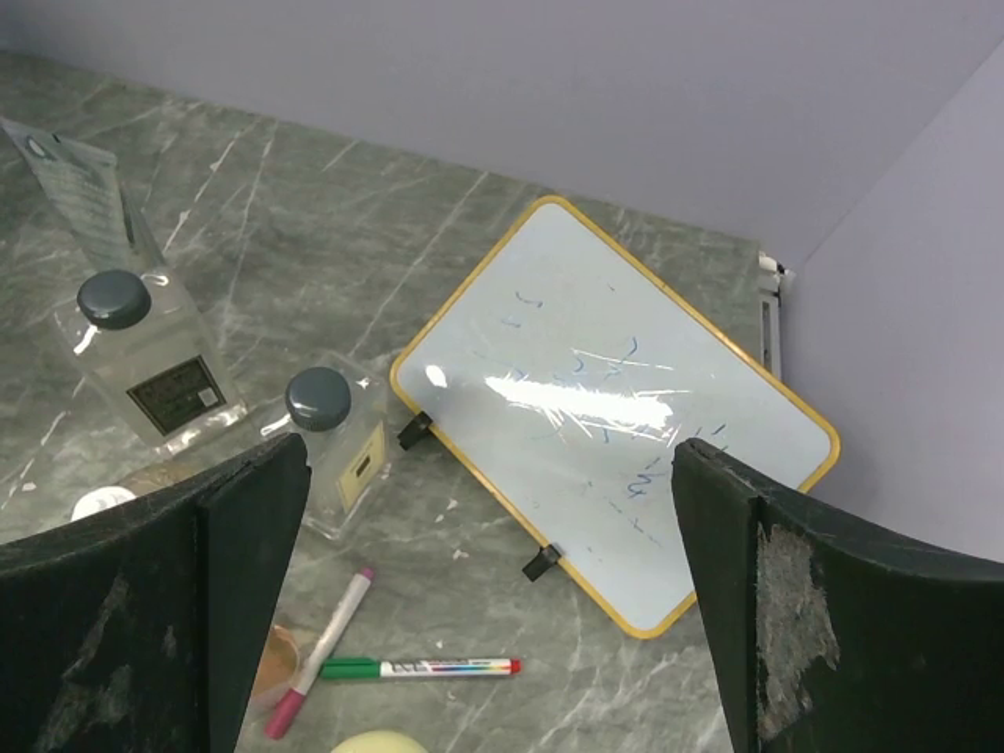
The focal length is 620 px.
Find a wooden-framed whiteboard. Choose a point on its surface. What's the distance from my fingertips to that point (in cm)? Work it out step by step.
Where the fingertips would meet: at (501, 441), depth ~ 14.9 cm
Wooden-framed whiteboard: at (562, 372), depth ~ 48.7 cm
Ahead = object depth - fingertip depth = 48.7 - 14.9 = 33.8 cm
Right of the fingertips ~ 4.1 cm
Down from the fingertips ~ -1.6 cm
Total distance = sqrt(ahead**2 + right**2 + down**2) = sqrt(33.8**2 + 4.1**2 + (-1.6)**2) = 34.1 cm
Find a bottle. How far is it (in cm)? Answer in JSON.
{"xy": [134, 333], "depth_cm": 36.4}
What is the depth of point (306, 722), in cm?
41.8
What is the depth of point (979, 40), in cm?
48.7
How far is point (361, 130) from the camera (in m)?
0.688
